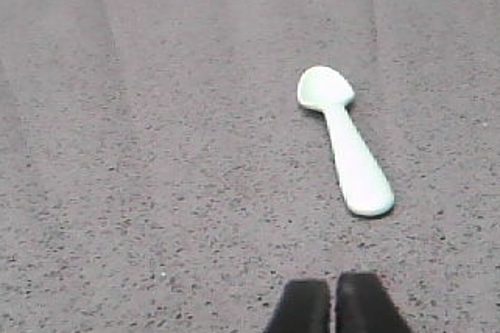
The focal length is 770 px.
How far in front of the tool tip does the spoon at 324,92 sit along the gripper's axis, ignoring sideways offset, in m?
0.322

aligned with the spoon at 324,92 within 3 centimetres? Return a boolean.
false

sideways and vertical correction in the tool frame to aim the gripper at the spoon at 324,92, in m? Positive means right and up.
(0.005, -0.070)

